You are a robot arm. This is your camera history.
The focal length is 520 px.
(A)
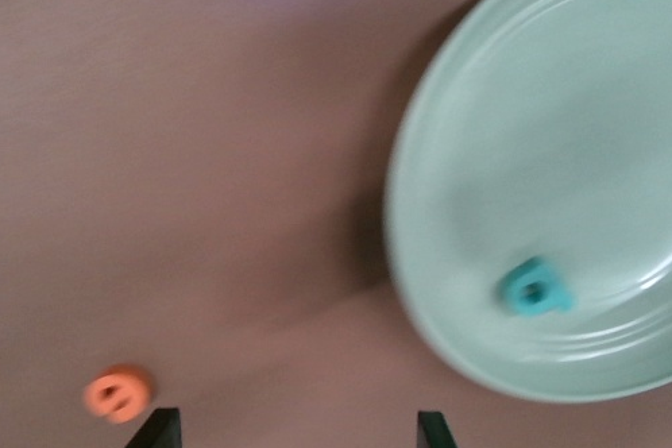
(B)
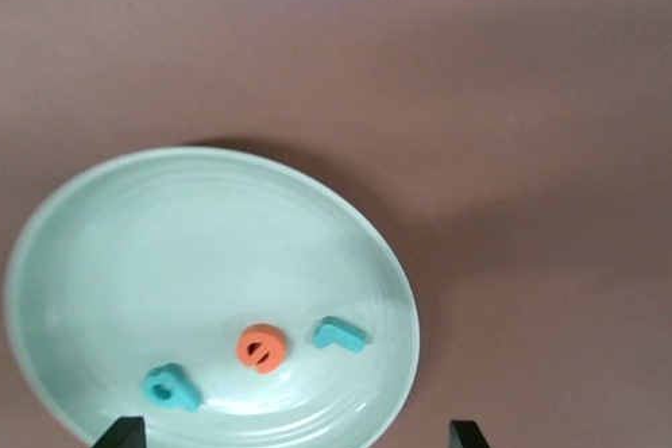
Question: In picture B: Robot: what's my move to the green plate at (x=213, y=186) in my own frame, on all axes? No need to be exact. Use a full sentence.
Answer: In gripper coordinates, the offset from the fingertips to the green plate at (x=213, y=186) is 4 cm left, 8 cm up and 8 cm forward.

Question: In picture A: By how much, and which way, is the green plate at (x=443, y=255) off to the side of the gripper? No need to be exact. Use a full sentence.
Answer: The lateral offset of the green plate at (x=443, y=255) from the gripper fingertips is 6 cm right.

